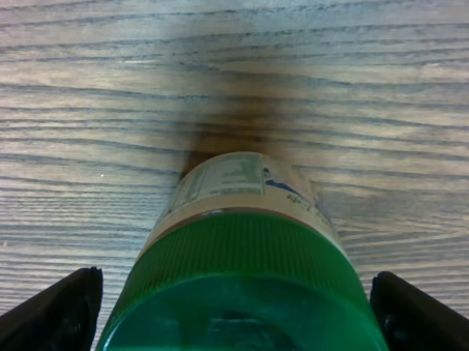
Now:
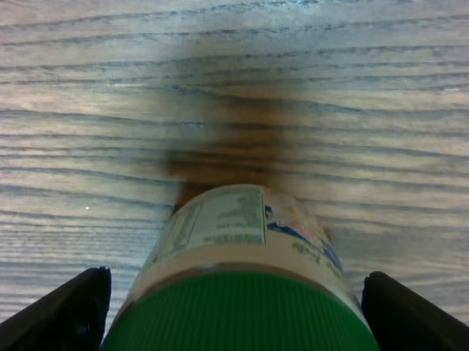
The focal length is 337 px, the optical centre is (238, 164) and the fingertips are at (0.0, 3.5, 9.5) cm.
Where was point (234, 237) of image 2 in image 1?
[237, 190]
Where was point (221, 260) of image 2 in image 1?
[226, 206]
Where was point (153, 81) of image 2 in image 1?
[162, 58]
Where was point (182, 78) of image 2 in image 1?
[188, 55]
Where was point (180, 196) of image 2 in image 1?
[186, 163]
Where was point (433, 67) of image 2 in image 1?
[416, 44]
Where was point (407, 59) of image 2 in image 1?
[392, 37]
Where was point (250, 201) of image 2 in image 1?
[250, 164]
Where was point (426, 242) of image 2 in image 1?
[408, 204]
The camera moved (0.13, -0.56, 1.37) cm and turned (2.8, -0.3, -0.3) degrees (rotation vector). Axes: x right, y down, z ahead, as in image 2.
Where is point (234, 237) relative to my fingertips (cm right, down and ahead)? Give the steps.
In image 1: (237, 190)
Lens distortion: small
Corrected for the turn = (237, 190) rotated by (-2.8, 0.3, 0.3) degrees = (239, 207)
Parallax in y = 207 - 237 = -30 px
Pixels from centre = 207 - 164 = 43 px
Depth = (focal length * move down - pixels from centre * move ahead) / parallax = (337 * (-0.56) - 43 * 1.37) / (-30) = (-188.72 - 58.91) / (-30) = -247.63 / (-30) = 8.3 cm
Right of the camera = (x - centre x) * depth / focal length = (234 - 238) * 8.3 / 337 = -0.1 cm
Down from the camera = (y - centre y) * depth / focal length = (237 - 164) * 8.3 / 337 = 1.8 cm
Offset = (right, down, depth) - fingertips = (-0.1, 1.8, 8.3) - (0.0, 3.5, 9.5) = (-0.1, -1.7, -1.2) cm
Would closing now pinch that exact spot? no
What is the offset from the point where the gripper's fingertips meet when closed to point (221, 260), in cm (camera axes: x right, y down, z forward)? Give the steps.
In image 1: (226, 206)
Lens distortion: small
Corrected for the turn = (226, 206) rotated by (-2.8, 0.3, 0.3) degrees = (227, 223)
Parallax in y = 223 - 260 = -37 px
Pixels from centre = 223 - 164 = 59 px
Depth = (focal length * move down - pixels from centre * move ahead) / parallax = (337 * (-0.56) - 59 * 1.37) / (-37) = (-188.72 - 80.83) / (-37) = -269.55 / (-37) = 7.3 cm
Right of the camera = (x - centre x) * depth / focal length = (221 - 238) * 7.3 / 337 = -0.4 cm
Down from the camera = (y - centre y) * depth / focal length = (260 - 164) * 7.3 / 337 = 2.1 cm
Offset = (right, down, depth) - fingertips = (-0.4, 2.1, 7.3) - (0.0, 3.5, 9.5) = (-0.4, -1.4, -2.2) cm
Would closing now pinch that exact spot? no
